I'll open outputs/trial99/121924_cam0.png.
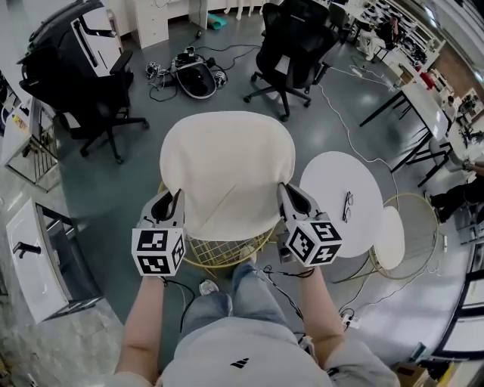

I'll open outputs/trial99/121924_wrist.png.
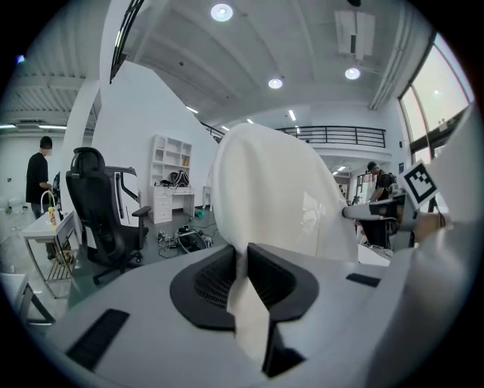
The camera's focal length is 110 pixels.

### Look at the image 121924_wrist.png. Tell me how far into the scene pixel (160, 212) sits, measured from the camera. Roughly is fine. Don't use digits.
Two hundred centimetres

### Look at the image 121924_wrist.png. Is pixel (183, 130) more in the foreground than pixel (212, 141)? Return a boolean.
True

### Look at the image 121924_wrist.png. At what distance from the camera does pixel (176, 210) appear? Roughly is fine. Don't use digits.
Two hundred eighty-six centimetres

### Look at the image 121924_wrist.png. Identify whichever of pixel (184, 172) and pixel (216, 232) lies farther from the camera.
Pixel (184, 172)

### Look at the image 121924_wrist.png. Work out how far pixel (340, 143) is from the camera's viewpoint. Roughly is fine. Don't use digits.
Three hundred thirty-one centimetres

